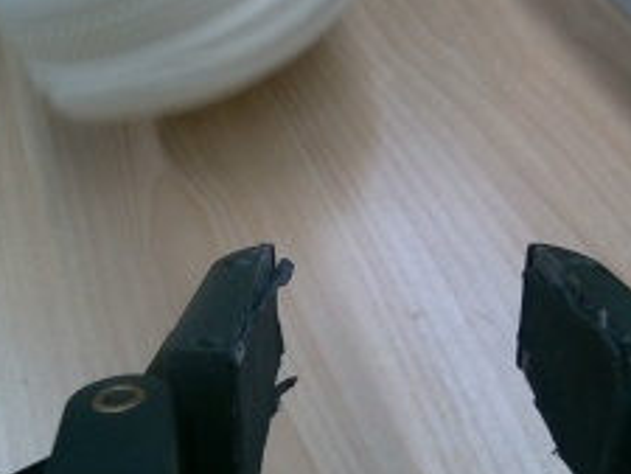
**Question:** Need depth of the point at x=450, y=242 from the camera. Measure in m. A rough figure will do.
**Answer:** 0.21 m

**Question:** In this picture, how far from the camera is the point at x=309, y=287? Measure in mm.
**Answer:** 205 mm

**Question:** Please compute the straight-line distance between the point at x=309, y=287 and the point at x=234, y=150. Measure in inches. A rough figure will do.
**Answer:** 3 in

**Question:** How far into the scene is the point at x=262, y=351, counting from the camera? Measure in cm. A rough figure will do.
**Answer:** 9 cm

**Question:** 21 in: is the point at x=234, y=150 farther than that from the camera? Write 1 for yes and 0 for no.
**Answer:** 0

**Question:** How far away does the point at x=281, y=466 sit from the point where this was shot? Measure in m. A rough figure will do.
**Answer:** 0.18 m

